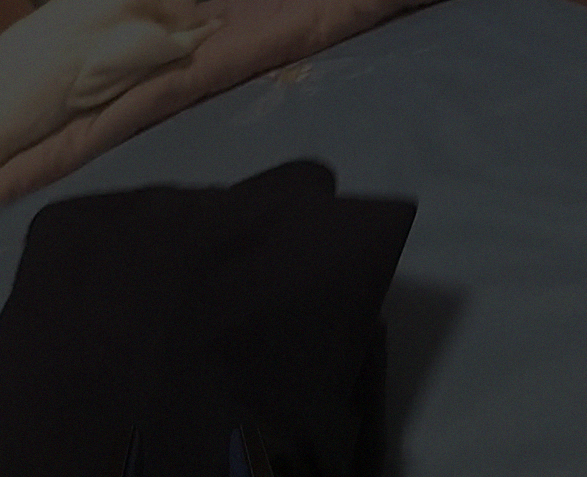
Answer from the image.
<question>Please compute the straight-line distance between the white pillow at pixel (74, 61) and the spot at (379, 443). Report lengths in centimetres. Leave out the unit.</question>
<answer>67.1</answer>
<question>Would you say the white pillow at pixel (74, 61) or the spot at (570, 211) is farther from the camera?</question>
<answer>white pillow at pixel (74, 61)</answer>
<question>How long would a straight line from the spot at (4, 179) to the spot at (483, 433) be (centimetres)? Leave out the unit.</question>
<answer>73.8</answer>
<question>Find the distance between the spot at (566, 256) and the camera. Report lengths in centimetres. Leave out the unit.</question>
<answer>23.5</answer>
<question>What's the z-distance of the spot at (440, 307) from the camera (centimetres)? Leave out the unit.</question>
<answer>23.6</answer>
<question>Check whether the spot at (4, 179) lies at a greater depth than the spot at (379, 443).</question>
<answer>yes</answer>
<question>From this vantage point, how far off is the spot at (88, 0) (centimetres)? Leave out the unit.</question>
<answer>65.7</answer>
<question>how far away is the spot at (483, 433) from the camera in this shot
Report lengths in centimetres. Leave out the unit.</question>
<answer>17.7</answer>
